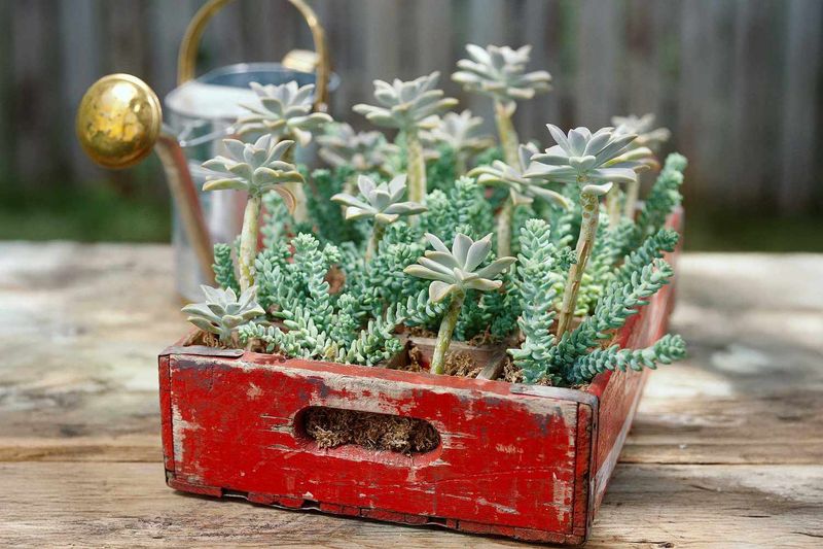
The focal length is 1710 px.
Operator: What length does the crate handle hole have?
Robot: Roughly 102 mm.
